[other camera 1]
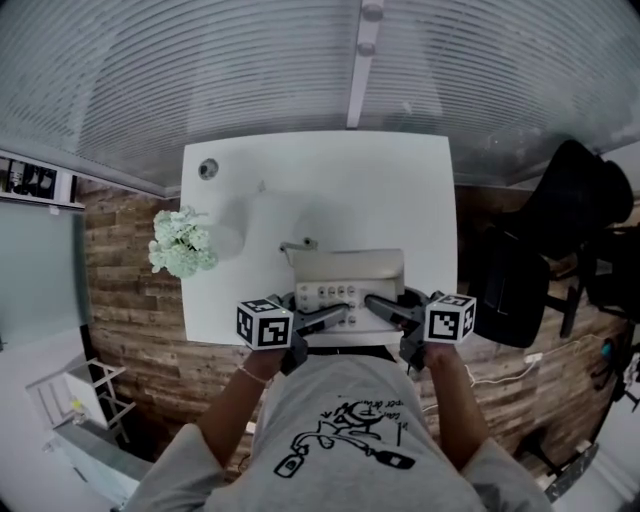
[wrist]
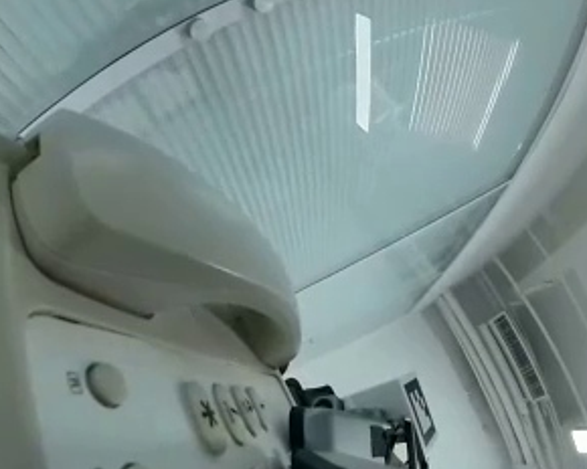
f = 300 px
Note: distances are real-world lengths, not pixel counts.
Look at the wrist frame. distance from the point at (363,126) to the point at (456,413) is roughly 368 cm
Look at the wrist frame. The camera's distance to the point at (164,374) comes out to 9 cm.
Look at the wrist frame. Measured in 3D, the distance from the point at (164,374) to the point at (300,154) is 68 cm.
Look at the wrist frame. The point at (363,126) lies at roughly 76 cm from the camera.
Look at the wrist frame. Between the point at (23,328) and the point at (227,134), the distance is 56 cm.
